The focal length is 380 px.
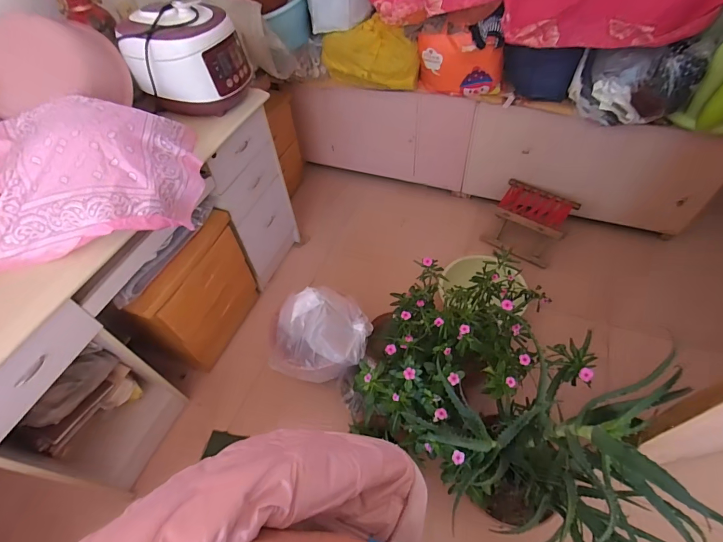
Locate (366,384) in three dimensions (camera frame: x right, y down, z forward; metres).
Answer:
(0.015, 0.308, 1.030)

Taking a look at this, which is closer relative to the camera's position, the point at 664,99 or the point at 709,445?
the point at 709,445

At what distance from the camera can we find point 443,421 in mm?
920

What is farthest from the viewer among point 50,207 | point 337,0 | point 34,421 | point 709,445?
point 337,0

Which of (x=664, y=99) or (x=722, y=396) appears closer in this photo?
(x=722, y=396)

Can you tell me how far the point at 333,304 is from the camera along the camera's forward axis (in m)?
1.221

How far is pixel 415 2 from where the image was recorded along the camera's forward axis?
1264 mm

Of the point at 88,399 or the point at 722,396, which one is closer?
the point at 722,396

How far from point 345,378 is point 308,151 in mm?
1292

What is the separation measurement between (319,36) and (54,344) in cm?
145.6

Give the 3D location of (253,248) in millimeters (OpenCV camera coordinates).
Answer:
(-427, -89, 1499)

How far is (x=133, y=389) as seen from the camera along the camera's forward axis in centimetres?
123.1

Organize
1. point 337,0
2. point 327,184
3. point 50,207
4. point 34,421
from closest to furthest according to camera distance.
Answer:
point 50,207, point 34,421, point 337,0, point 327,184

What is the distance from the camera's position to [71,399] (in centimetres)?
101.1

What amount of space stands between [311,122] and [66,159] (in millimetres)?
1242

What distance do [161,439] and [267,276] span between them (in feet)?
2.367

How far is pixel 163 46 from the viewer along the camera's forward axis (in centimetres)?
100.5

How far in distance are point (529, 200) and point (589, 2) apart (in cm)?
69.8

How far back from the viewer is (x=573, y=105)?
1.411 meters

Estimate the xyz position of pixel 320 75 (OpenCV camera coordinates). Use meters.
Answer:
(-0.180, -0.861, 1.670)

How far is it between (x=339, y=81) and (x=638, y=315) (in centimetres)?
152.8

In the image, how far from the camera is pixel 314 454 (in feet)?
1.098

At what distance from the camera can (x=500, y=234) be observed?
1.716 metres
